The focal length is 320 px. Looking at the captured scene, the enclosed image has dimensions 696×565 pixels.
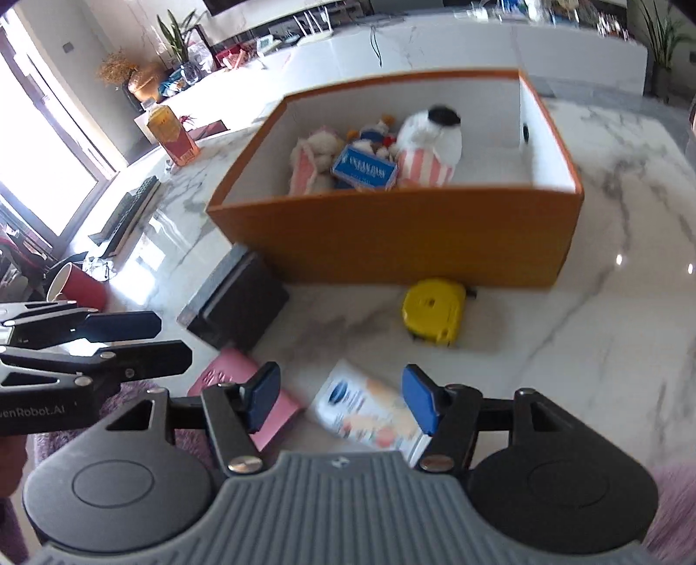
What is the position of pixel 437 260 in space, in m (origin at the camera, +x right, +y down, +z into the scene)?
(0.077, -0.027, 0.259)

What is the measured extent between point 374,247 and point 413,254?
0.106 ft

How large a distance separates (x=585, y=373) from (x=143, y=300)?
546 millimetres

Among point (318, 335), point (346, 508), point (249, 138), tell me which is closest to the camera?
point (346, 508)

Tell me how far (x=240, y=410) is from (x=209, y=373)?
0.743 feet

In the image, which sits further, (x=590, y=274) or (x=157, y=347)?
(x=590, y=274)

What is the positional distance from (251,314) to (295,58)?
175.3cm

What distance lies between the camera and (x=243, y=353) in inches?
12.01

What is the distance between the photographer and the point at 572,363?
21.5 centimetres

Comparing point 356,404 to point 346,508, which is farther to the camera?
point 356,404

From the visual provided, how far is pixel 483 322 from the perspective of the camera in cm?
26.0

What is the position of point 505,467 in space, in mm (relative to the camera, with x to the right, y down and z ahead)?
(32, 34, 51)

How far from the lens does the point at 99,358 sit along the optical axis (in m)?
0.124

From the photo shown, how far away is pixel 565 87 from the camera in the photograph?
1060mm

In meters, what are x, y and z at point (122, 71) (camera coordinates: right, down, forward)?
(-1.674, -1.688, 1.596)

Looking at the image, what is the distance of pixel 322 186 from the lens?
34.3cm

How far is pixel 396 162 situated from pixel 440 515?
1.129 ft

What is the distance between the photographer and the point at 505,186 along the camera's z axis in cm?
17.8

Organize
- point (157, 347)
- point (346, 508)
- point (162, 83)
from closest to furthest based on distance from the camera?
point (346, 508)
point (157, 347)
point (162, 83)

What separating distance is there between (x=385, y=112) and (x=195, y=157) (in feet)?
1.579

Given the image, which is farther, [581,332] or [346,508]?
[581,332]

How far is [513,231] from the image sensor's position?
20.5 centimetres

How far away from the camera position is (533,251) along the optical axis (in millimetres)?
216
